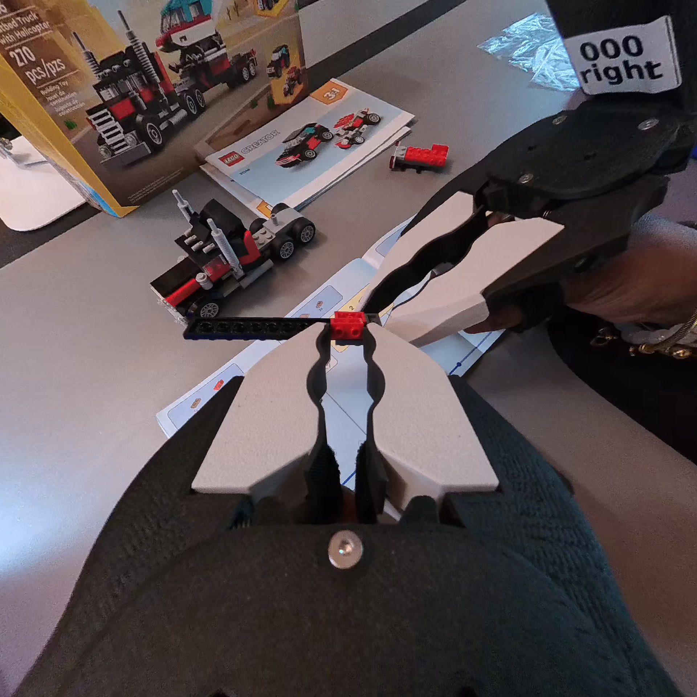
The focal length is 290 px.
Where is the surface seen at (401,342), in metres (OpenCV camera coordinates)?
(0.020, -0.002, 0.111)

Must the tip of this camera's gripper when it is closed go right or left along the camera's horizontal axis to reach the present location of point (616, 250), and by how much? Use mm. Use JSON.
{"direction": "right", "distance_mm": 99}

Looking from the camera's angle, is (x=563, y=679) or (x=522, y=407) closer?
(x=563, y=679)

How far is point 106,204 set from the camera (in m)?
0.272

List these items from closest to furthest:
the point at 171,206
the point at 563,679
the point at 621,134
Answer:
the point at 563,679
the point at 621,134
the point at 171,206

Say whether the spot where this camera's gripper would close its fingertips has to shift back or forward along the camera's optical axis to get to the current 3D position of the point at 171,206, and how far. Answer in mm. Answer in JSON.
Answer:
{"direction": "forward", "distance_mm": 147}

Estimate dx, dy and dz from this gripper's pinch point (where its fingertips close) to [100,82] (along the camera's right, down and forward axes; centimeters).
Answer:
(-18.6, -19.0, 7.6)

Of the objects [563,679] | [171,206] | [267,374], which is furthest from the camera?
[171,206]

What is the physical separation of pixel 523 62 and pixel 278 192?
0.365 metres

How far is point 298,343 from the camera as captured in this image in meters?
0.111

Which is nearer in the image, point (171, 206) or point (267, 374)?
point (267, 374)

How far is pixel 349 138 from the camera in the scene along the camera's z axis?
31.8 centimetres

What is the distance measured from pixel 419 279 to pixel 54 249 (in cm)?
33.7

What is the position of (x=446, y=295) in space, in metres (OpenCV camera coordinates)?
(0.043, -0.023, 0.128)

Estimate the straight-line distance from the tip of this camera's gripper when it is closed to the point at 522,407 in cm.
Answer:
13.7

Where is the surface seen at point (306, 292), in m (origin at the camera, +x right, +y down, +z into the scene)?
(-0.035, -0.046, 0.241)

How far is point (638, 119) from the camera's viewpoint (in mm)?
119

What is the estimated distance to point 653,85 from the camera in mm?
114

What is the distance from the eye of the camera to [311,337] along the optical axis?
0.378 feet

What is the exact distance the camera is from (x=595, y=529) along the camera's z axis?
165mm

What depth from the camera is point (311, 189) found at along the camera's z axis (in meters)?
0.287

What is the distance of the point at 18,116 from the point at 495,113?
16.94 inches

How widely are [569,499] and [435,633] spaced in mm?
40

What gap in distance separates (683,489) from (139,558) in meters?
0.265

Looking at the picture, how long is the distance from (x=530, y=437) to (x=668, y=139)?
0.511ft

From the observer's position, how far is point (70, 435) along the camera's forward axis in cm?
20.0

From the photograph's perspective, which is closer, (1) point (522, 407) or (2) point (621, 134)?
(2) point (621, 134)
